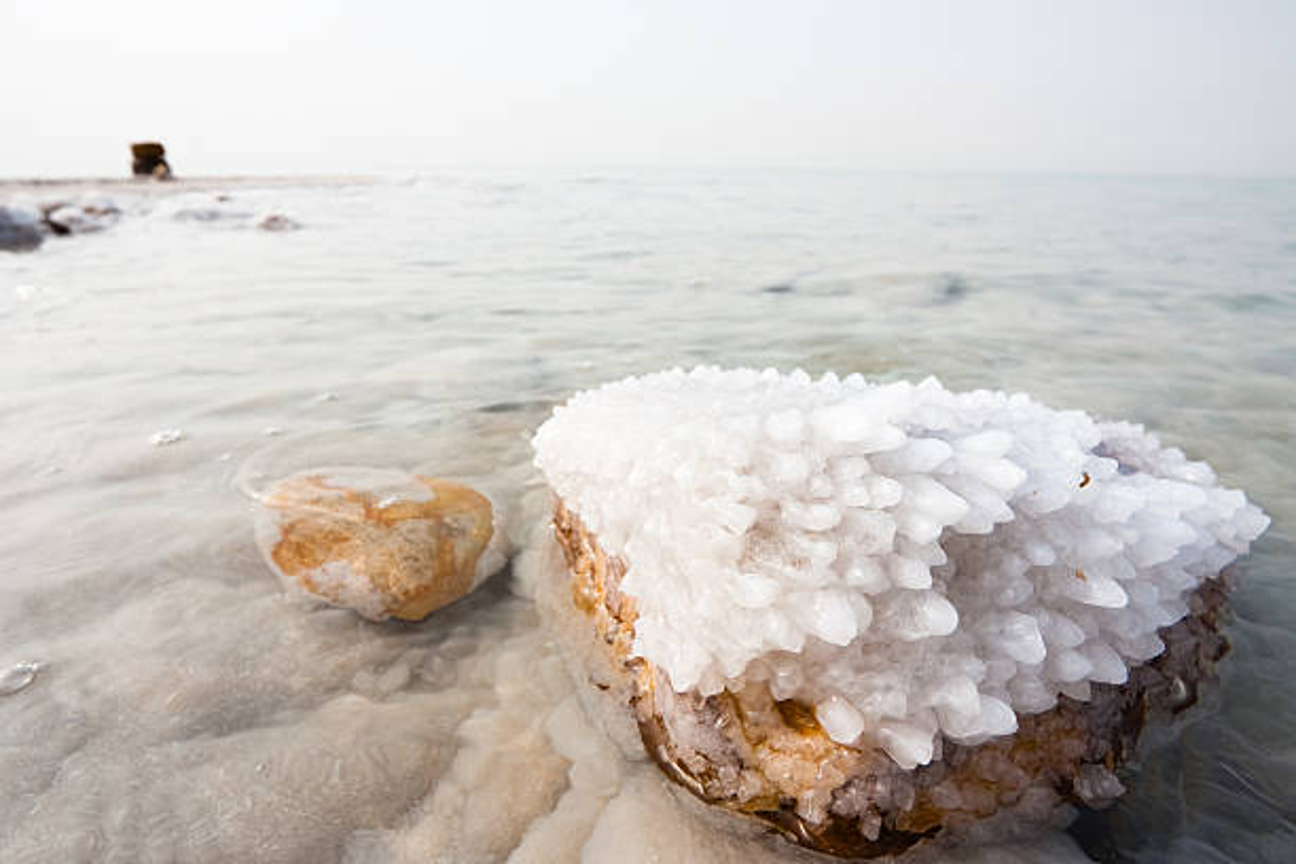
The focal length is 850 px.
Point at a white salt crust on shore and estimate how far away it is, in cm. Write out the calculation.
Location: (890, 545)
Endpoints: (553, 488), (1227, 564)
Span in the image = sqrt((1227 - 553)^2 + (564 - 488)^2) = 678 px
Real span ≈ 35.3 cm
Distance from the camera = focal length * real span / span in the image = 850 * 35.3 / 678 = 44.3 cm
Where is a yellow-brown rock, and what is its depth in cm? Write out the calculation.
Location: (380, 538)
Endpoints: (257, 526), (502, 555)
Span in the image = sqrt((502 - 257)^2 + (555 - 526)^2) = 247 px
Real span ≈ 19.3 cm
Distance from the camera = focal length * real span / span in the image = 850 * 19.3 / 247 = 66.4 cm
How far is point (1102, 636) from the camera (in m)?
0.467
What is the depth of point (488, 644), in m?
0.601
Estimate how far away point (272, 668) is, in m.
0.559
